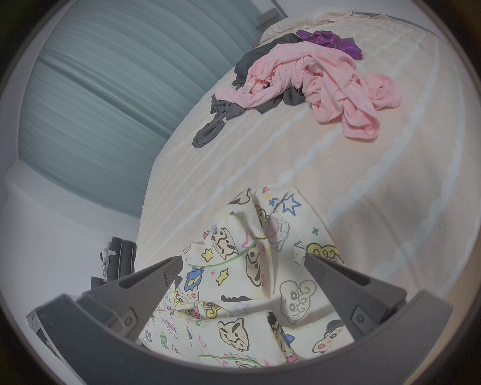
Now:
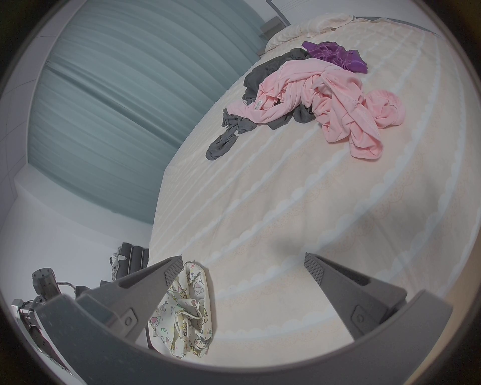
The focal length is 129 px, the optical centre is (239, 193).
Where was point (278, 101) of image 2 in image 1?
[267, 85]
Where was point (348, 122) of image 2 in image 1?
[340, 98]
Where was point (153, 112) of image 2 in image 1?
[143, 103]
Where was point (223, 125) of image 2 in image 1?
[212, 112]
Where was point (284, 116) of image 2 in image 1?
[273, 99]
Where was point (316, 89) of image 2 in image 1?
[306, 68]
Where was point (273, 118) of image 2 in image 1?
[261, 102]
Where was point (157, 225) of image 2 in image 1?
[145, 218]
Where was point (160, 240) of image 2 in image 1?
[147, 233]
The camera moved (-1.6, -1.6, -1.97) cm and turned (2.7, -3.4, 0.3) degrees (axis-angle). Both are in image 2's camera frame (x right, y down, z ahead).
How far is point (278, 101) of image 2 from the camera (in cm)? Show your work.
Match in image 1: (267, 85)
Lens distortion: too large to triangulate
Depth ≈ 28.4 cm
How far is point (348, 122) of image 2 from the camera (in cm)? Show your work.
Match in image 1: (340, 98)
Lens distortion: too large to triangulate
Depth ≈ 12.9 cm
